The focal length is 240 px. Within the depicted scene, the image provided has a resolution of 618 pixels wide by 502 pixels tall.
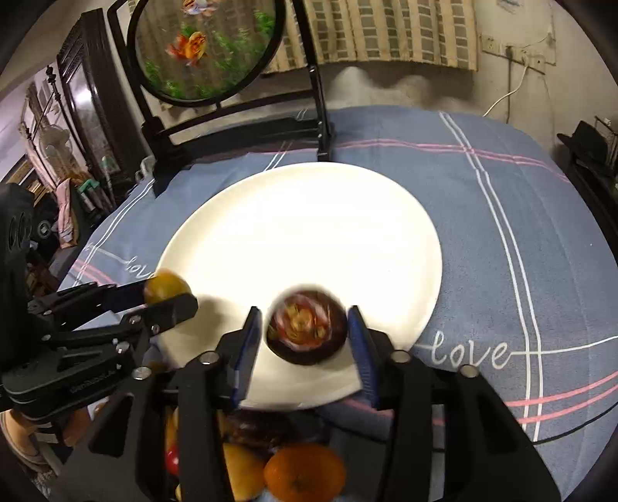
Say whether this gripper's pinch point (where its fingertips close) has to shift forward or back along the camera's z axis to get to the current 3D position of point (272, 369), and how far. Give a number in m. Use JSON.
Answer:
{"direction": "forward", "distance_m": 0.021}

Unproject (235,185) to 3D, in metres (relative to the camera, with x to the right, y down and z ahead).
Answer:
(-0.086, -0.081, 0.273)

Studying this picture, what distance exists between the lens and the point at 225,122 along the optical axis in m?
1.026

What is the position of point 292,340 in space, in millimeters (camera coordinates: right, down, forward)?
(-6, 41, 106)

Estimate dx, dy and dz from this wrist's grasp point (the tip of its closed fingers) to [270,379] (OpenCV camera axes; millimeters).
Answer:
(-26, 50, 15)

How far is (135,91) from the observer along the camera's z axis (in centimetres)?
29.3

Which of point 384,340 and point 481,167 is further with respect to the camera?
point 481,167

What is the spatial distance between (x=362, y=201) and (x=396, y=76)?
2.730 ft

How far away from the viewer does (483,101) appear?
23.74 inches

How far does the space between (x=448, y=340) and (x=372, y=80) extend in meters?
0.963

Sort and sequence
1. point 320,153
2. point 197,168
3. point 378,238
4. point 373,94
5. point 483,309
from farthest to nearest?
point 373,94 > point 197,168 > point 320,153 > point 378,238 > point 483,309

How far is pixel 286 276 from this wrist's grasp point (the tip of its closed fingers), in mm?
80

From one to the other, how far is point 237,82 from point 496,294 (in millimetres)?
430

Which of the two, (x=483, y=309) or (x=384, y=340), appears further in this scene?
(x=483, y=309)

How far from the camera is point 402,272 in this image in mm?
177

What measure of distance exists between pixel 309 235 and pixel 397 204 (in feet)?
0.297

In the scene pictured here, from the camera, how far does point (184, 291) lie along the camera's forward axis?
5.97 inches

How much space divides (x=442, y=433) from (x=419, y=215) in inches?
6.71

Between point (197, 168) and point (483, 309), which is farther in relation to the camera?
point (197, 168)

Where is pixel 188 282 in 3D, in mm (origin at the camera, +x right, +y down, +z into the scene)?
(-121, 31, 221)

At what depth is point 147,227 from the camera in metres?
0.325

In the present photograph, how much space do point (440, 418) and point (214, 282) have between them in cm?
22.1

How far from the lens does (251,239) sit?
24.5cm

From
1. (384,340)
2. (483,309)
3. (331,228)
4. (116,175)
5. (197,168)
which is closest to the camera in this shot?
(384,340)

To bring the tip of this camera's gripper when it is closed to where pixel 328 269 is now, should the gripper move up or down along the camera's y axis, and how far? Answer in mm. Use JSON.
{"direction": "up", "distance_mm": 22}

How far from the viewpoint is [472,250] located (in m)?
0.176

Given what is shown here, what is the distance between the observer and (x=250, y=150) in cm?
40.8
